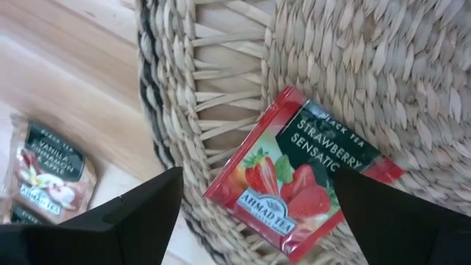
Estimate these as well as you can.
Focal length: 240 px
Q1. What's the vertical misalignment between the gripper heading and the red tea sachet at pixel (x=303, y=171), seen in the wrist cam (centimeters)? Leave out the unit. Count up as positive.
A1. +0.3

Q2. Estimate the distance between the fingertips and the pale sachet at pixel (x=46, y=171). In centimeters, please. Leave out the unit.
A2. 14.9

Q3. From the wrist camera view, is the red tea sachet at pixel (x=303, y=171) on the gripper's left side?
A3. no

